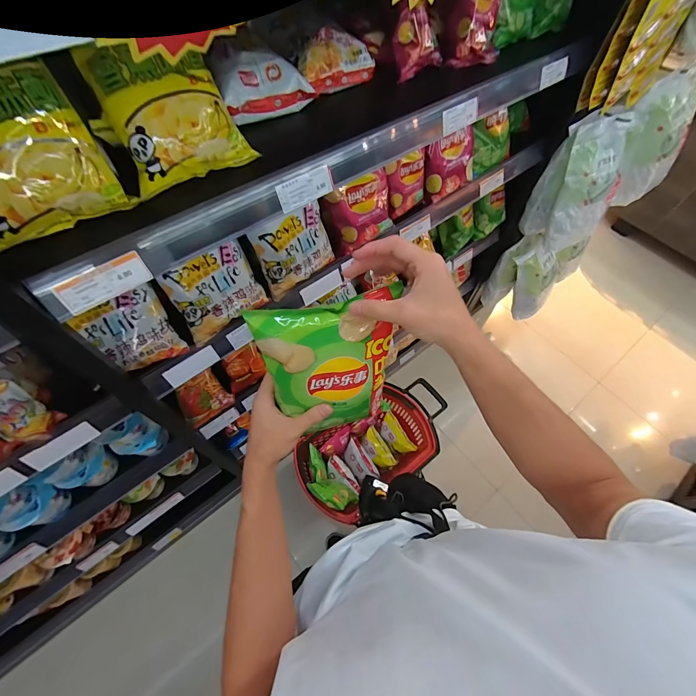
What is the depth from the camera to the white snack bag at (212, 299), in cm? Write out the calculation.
Opposite edges: (175, 307), (249, 262)
Real span across the line of sight ≈ 15.1 cm
Span in pixels = sqrt((249 - 175)^2 + (307 - 262)^2) = 87 px
Focal length ≈ 340 px
Distance from the camera = focal length * real span / span in pixels = 340 * 15.1 / 87 = 59.0 cm
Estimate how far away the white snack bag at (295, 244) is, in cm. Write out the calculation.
Opposite edges: (260, 267), (328, 237)
Real span across the line of sight ≈ 13.9 cm
Span in pixels = sqrt((328 - 260)^2 + (267 - 237)^2) = 74 px
Distance from the camera = focal length * real span / span in pixels = 340 * 13.9 / 74 = 63.9 cm
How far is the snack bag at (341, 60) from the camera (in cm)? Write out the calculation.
Opposite edges: (321, 28), (363, 83)
Real span across the line of sight ≈ 11.7 cm
Span in pixels = sqrt((363 - 321)^2 + (83 - 28)^2) = 69 px
Distance from the camera = focal length * real span / span in pixels = 340 * 11.7 / 69 = 57.7 cm
